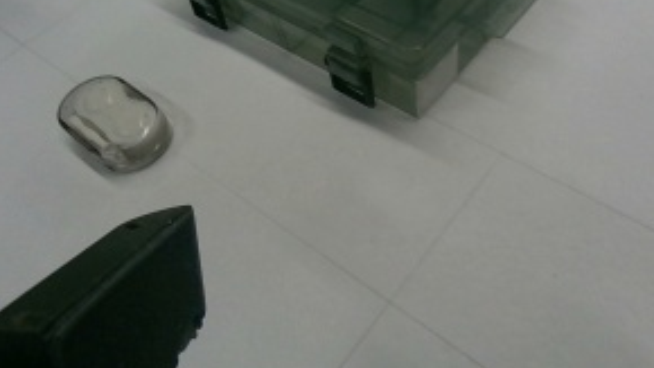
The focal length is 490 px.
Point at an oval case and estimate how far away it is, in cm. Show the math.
Position in the image: (116, 123)
Edges: (89, 149), (143, 95)
Size in pixels = √((143 − 89)² + (149 − 95)²) = 76 px
Actual size ≈ 3.9 cm
Distance from the camera = focal length × actual size ÷ size in pixels = 490 × 3.9 ÷ 76 = 25.1 cm
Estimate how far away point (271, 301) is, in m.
0.22
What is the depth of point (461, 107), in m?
0.26
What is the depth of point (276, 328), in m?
0.21
